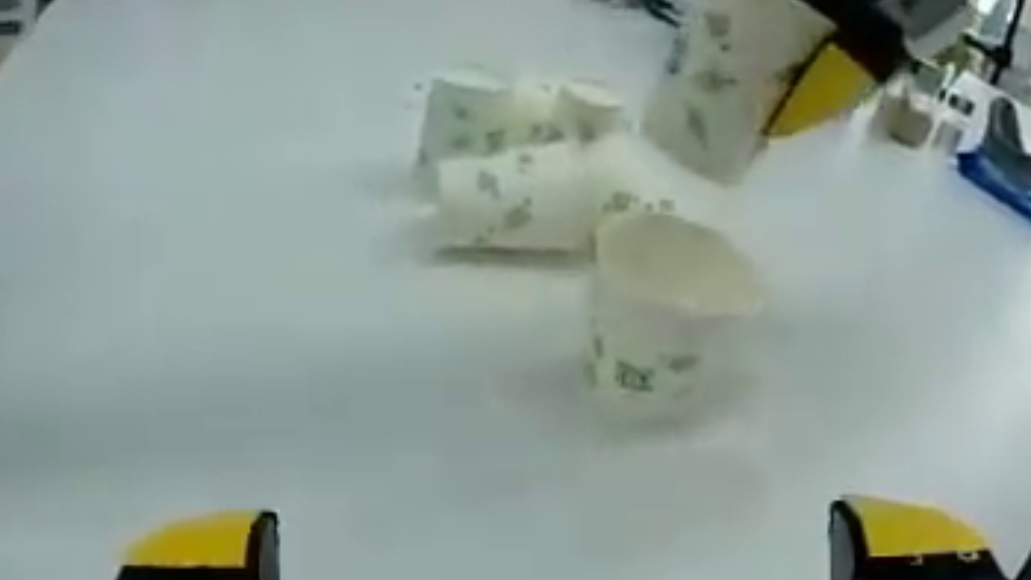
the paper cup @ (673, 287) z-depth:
25.7 cm
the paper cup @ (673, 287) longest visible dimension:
9.5 cm
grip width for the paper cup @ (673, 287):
6.4 cm
